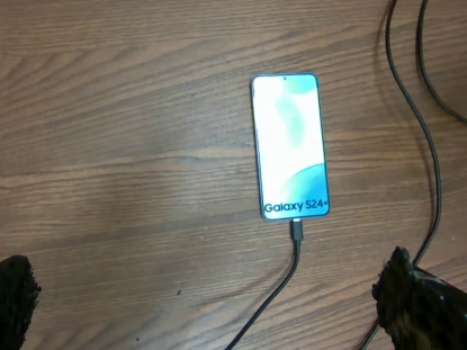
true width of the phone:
74 mm
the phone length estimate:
156 mm
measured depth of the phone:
402 mm
